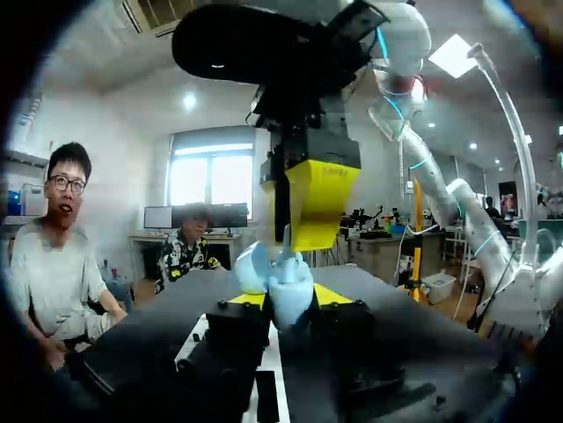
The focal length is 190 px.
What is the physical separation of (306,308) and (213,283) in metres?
0.55

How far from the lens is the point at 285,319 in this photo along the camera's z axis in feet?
0.30

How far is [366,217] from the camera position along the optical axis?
5.977ft

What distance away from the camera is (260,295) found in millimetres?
95

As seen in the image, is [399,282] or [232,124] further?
[232,124]

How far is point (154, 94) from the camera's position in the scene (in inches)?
60.66

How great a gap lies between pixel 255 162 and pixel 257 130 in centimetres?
55.6

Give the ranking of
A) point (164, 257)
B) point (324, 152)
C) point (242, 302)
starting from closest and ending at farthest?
point (324, 152), point (242, 302), point (164, 257)

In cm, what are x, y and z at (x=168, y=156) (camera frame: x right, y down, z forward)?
(-212.1, -103.5, 261.8)

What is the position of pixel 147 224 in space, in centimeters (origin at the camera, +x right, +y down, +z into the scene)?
(-218.6, 13.2, 222.8)

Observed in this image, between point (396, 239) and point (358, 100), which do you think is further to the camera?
point (358, 100)

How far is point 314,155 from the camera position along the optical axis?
2.33 inches

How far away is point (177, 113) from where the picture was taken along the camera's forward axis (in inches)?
82.17

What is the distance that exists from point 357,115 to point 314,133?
3312 millimetres

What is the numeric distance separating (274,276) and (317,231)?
0.04 metres

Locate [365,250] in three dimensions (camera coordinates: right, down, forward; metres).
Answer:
(0.666, 0.307, 1.513)

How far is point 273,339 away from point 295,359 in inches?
2.34

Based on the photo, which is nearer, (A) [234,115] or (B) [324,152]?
(B) [324,152]

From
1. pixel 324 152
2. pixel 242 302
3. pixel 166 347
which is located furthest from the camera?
pixel 166 347

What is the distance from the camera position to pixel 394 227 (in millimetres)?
1697

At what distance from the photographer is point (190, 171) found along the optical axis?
9.074 ft

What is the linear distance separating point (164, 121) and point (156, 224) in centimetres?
163.6

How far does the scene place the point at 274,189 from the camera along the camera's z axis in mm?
101
